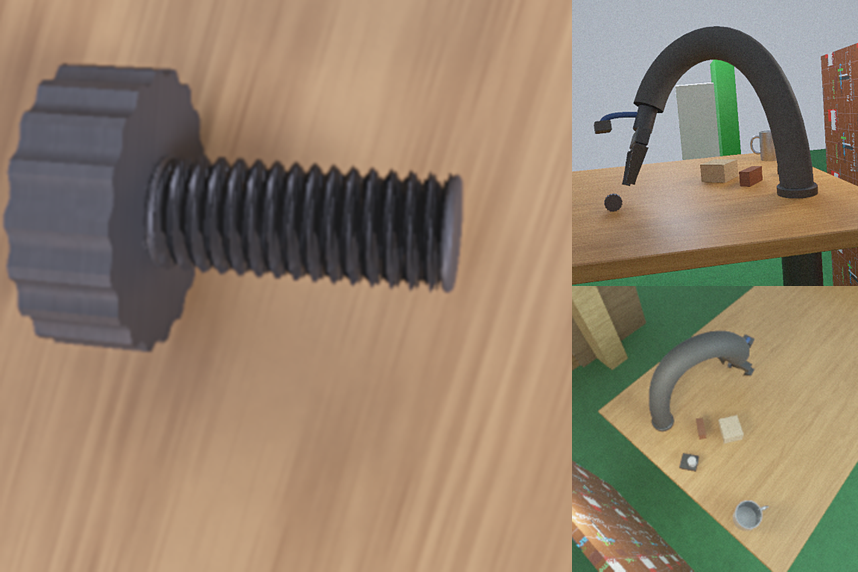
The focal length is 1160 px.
Which is nearer to us in this shot, the spot at pixel column 31, row 514 or the bolt at column 162, row 210?
=> The bolt at column 162, row 210
Is the spot at pixel column 82, row 290 located more distant from the camera compared to the spot at pixel column 397, row 373?
=> No
How far into the scene is the spot at pixel column 493, row 276, counting from the camera? (in millimetres)
=> Approximately 166 mm
Next, the distance between the spot at pixel column 31, row 514 and the bolt at column 162, row 210. (in millimetres)
=> Approximately 62 mm
